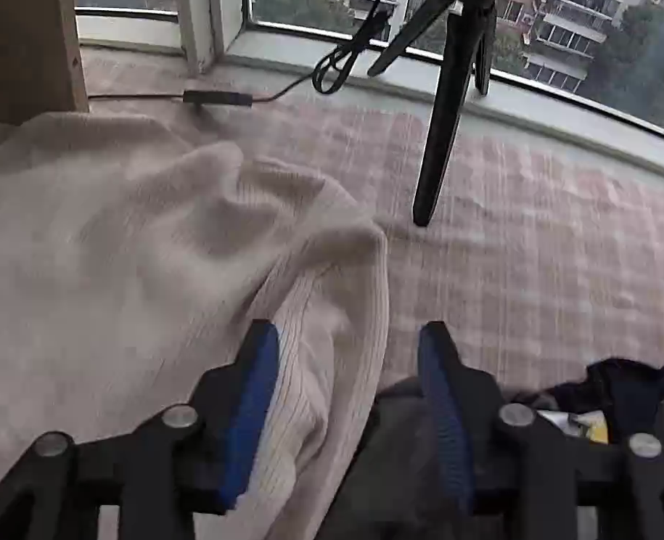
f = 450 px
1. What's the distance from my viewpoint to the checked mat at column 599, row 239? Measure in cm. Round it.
32
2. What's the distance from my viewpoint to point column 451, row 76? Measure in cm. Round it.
23
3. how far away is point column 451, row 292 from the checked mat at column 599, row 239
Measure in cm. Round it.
15
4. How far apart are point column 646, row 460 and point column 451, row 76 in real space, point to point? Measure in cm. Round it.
23
